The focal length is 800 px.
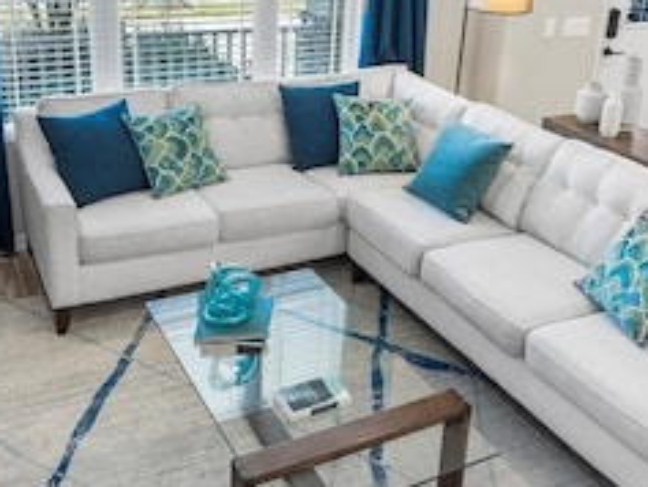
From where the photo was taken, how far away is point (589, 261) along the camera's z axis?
308cm

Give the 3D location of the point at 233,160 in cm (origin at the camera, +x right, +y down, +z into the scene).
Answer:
(-44, -42, 389)

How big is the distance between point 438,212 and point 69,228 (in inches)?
60.4

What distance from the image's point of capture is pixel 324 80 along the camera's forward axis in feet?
13.4

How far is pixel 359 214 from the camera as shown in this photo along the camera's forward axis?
3592 mm

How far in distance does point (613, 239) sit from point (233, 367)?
4.85ft

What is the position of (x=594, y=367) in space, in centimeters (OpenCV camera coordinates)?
(82, 36, 250)

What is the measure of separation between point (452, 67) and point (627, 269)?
2530 millimetres

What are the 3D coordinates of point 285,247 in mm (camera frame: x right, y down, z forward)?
(-175, 2, 3660)

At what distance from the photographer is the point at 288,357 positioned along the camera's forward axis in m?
2.65

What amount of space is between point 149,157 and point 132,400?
1.09 m

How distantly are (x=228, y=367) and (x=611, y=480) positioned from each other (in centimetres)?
121

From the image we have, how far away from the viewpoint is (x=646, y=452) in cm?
234

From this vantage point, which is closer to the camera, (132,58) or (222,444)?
(222,444)

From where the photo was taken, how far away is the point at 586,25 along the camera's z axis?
4857 mm

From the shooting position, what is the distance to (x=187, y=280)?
3.51 meters

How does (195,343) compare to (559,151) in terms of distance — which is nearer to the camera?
(195,343)

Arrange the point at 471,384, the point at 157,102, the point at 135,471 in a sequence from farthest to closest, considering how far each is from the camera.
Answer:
the point at 157,102, the point at 471,384, the point at 135,471

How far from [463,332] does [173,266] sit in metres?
1.24

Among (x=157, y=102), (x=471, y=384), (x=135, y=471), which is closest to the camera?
(x=135, y=471)

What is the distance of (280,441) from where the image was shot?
2289 millimetres

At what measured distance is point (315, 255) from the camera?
12.4 feet

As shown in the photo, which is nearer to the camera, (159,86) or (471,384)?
(471,384)
